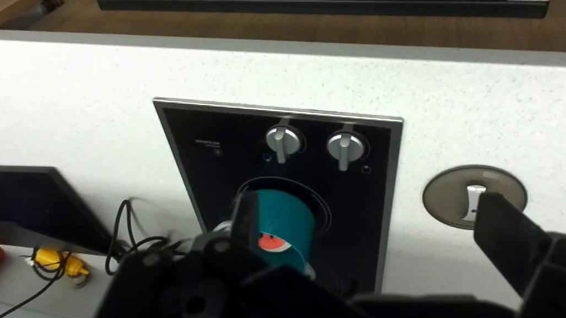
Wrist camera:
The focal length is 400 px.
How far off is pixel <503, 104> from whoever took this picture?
Around 38.2 cm.
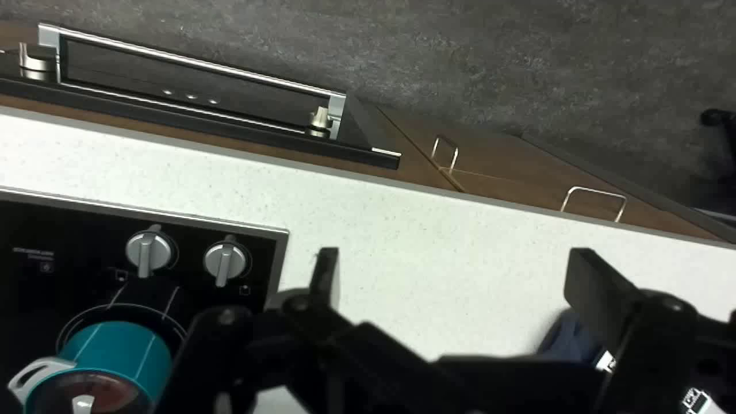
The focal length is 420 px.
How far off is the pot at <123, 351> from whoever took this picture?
Around 41.3 cm.
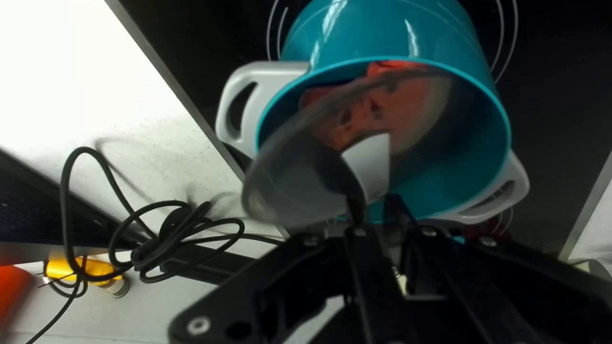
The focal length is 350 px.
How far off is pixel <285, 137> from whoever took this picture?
Around 13.6 cm.
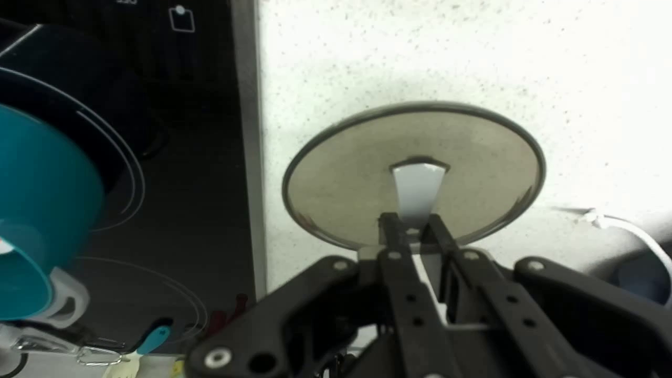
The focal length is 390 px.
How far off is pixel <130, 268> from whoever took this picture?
Around 34.2 cm.
